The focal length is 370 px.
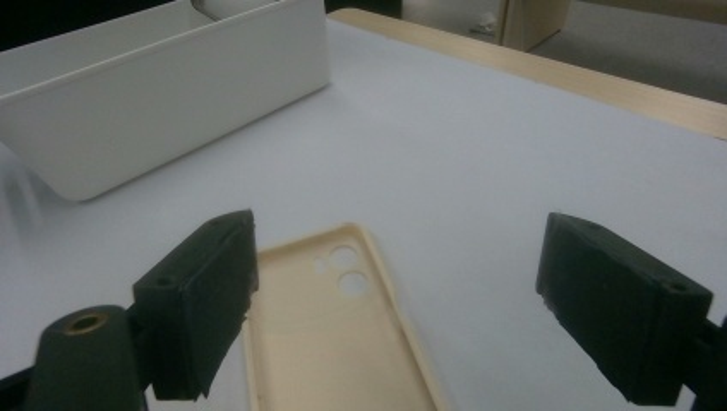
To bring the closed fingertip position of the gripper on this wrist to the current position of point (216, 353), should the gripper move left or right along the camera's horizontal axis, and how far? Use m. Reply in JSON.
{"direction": "left", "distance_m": 0.038}

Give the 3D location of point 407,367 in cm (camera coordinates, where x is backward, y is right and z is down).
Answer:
(-17.7, 2.2, 7.7)

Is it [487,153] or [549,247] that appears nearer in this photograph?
[549,247]

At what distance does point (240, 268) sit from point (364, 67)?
35.8 cm

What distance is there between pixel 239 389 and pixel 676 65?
206.6 cm

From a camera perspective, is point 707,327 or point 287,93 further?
point 287,93

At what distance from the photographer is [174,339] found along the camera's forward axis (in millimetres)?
64

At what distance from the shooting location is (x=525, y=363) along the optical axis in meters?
0.173

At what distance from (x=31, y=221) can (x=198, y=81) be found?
165 mm

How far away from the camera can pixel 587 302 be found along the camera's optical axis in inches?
3.14

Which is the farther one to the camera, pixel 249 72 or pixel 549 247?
pixel 249 72

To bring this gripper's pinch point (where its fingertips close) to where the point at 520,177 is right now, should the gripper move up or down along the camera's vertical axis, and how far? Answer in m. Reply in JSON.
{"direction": "up", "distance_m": 0.029}

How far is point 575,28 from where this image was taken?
1.918 metres

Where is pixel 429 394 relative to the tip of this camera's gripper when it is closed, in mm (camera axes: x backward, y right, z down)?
(-55, 22, 77)

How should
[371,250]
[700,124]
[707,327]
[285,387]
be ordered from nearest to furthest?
[707,327], [285,387], [371,250], [700,124]

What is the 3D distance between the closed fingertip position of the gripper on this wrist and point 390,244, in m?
0.121

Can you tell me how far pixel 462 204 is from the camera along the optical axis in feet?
0.815

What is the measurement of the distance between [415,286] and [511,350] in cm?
5.7

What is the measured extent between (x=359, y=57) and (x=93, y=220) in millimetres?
303

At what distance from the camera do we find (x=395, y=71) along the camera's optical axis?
39.1 cm

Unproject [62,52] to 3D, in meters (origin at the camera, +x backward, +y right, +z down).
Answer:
(-0.353, -0.286, -0.148)

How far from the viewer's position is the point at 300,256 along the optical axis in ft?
0.759

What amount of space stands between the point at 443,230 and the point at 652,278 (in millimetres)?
169

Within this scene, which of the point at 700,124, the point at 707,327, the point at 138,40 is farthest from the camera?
the point at 138,40

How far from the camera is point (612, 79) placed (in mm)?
366

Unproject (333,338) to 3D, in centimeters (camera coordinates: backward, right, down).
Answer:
(-19.2, -1.5, 6.8)

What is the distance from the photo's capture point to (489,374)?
0.173m
